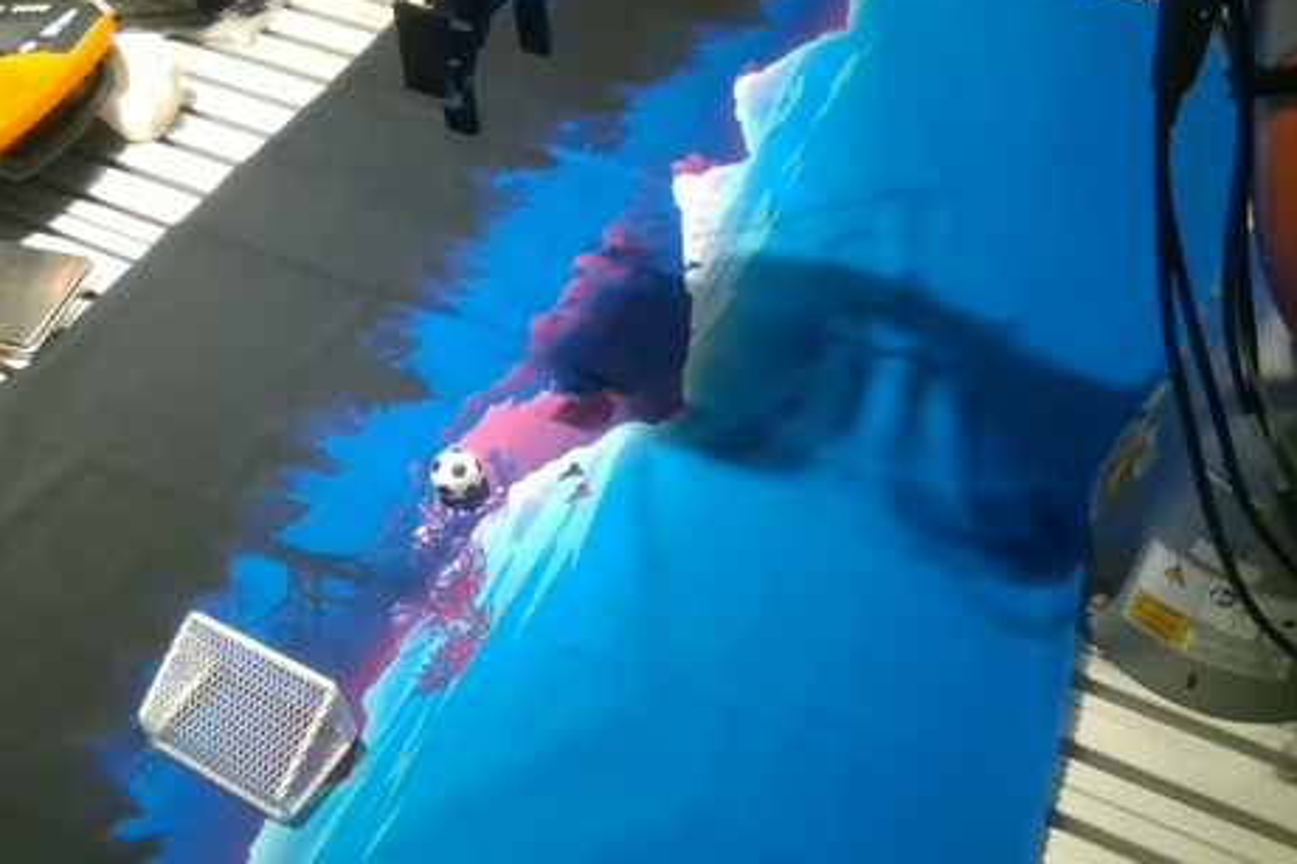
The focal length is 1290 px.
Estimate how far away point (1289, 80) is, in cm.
48.3
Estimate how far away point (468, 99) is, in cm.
78.2
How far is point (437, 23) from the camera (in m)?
0.724
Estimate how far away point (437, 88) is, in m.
0.749
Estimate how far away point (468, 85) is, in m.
0.777
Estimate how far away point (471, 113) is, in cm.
79.0
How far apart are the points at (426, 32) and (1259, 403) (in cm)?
48.7
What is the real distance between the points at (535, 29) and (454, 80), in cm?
10.1
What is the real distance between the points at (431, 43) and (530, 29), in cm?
13.0
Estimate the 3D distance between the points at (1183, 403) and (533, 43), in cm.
46.1
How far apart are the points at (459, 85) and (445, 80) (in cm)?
1.8
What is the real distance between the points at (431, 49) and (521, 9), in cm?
12.3
